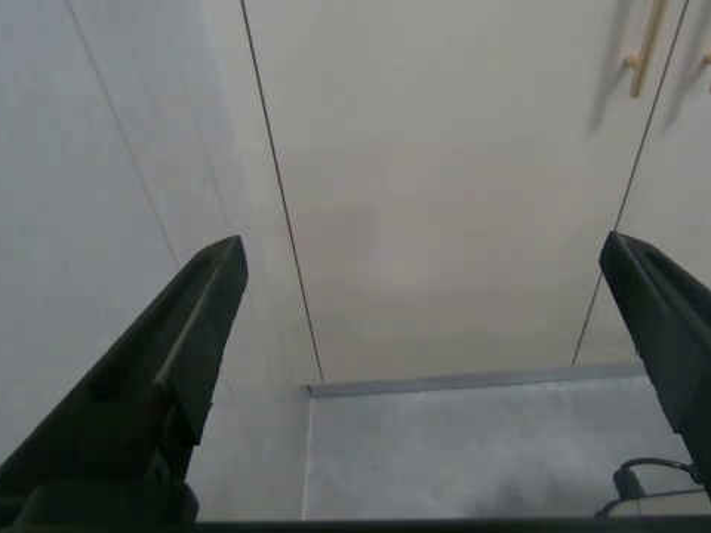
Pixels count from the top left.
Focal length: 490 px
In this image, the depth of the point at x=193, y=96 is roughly 364mm.
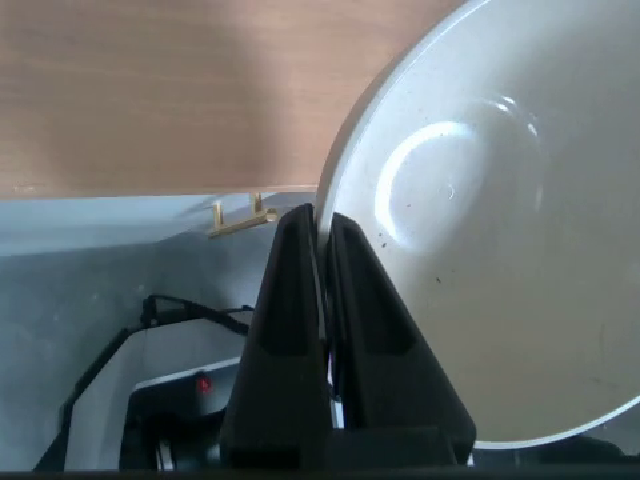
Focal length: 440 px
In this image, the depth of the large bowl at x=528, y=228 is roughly 181mm.
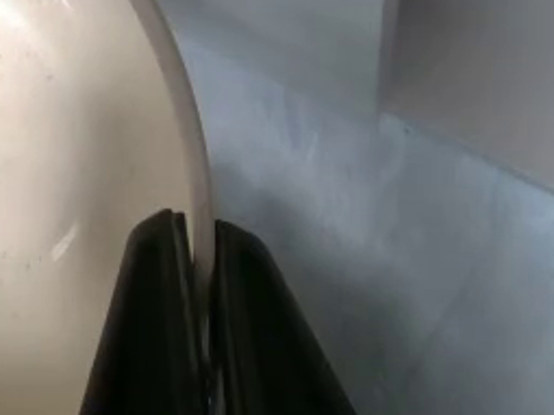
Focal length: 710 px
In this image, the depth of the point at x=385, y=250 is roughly 631mm.
